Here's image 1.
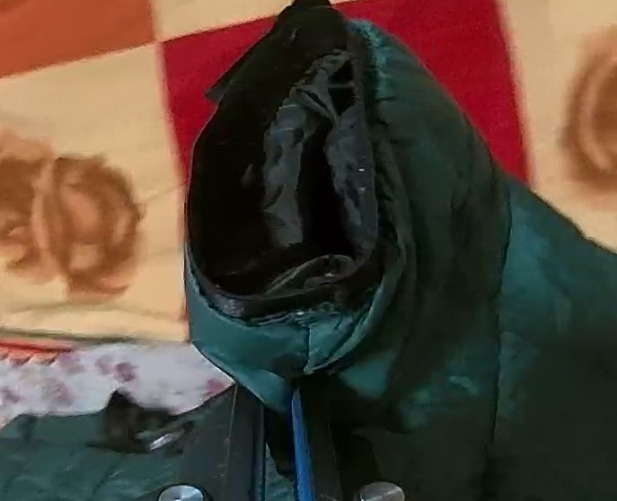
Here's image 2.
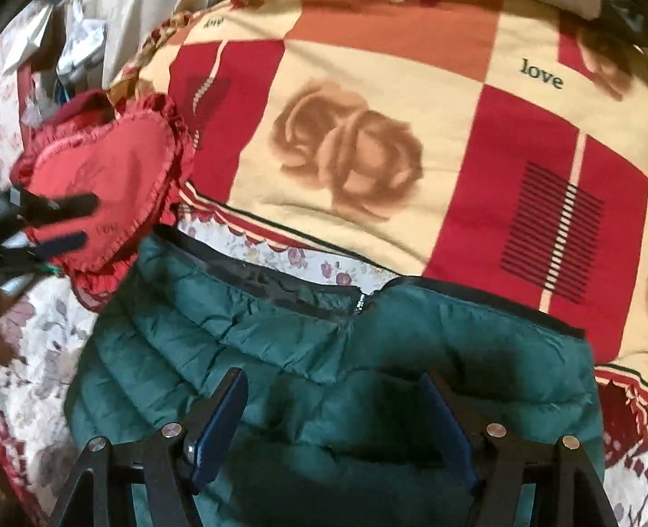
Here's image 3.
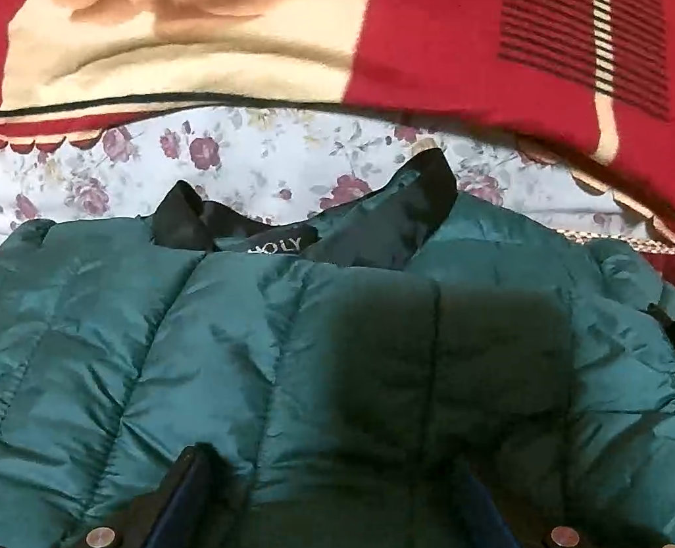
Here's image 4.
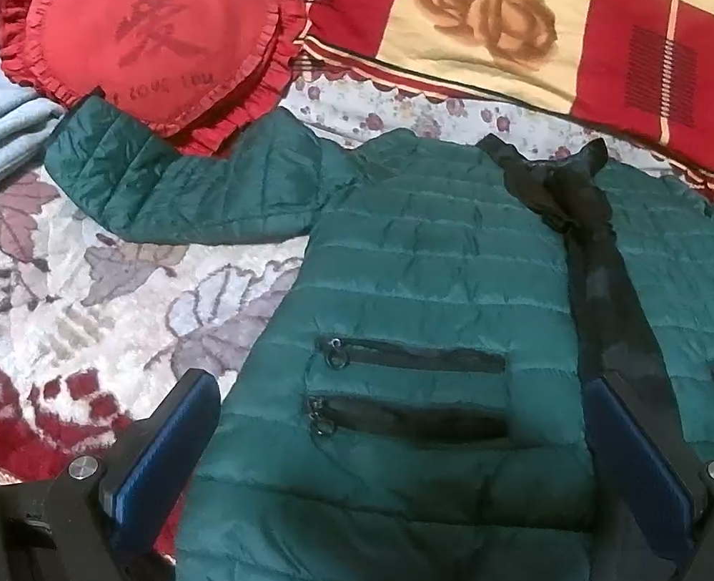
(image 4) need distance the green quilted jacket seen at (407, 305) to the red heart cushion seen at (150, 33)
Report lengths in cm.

48.5 cm

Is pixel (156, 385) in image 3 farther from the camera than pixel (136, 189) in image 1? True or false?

false

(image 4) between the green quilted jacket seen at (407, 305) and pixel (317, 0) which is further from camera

pixel (317, 0)

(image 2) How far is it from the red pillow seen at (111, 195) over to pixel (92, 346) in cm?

31.7 cm

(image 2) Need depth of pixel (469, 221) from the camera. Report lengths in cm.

26.9 cm

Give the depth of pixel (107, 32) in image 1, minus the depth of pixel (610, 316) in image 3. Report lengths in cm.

29.3 cm

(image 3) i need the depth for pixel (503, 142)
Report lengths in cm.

20.9 cm

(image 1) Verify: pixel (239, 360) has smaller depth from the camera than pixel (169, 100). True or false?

true

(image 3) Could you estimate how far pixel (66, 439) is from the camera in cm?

9.2 cm

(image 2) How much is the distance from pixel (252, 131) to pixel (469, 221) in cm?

29.9 cm

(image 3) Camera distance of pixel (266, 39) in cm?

19.6 cm

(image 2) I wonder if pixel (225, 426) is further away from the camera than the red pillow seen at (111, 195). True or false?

false

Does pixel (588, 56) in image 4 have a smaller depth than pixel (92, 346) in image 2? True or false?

false

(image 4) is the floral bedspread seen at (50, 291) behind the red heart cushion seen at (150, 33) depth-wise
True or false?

false

